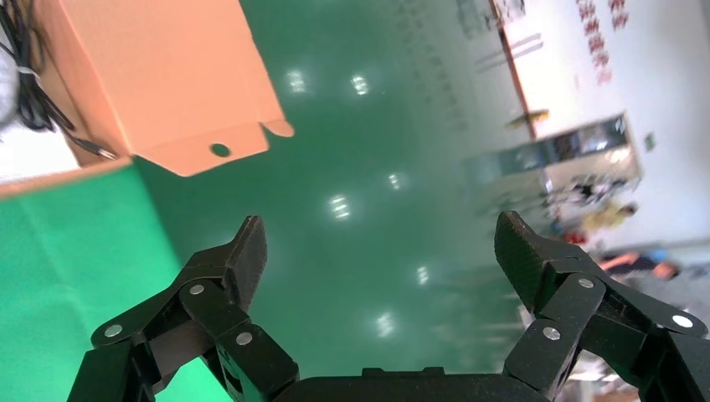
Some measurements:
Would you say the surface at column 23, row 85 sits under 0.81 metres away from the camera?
Yes.
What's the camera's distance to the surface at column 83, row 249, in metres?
0.342
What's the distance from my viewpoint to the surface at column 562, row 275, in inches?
4.2
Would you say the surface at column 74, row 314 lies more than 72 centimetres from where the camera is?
No.
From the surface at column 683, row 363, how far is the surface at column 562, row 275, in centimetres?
3.4
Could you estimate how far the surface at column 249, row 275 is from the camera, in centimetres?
12.6
